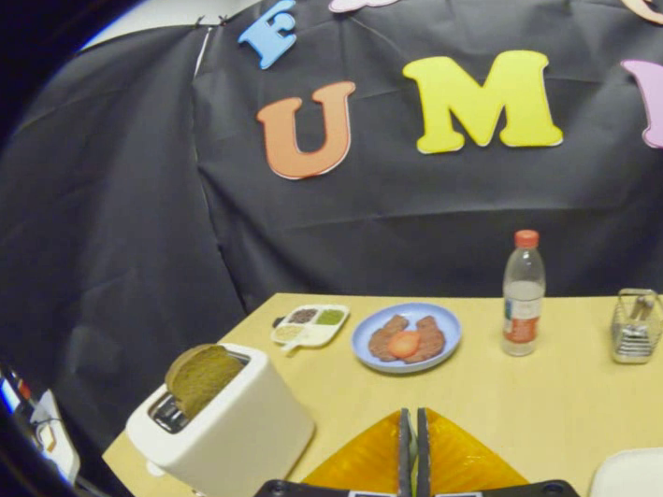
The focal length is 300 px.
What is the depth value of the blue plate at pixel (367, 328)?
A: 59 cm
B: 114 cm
A: 59 cm

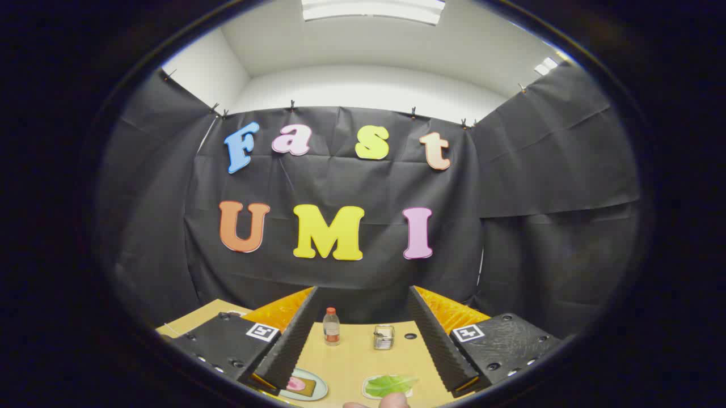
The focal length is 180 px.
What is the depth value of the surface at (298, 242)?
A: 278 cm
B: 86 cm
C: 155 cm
B: 86 cm

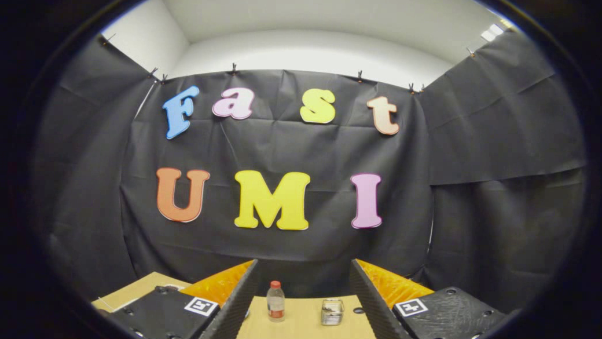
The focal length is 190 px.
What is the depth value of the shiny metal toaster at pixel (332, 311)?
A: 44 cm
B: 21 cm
A: 44 cm

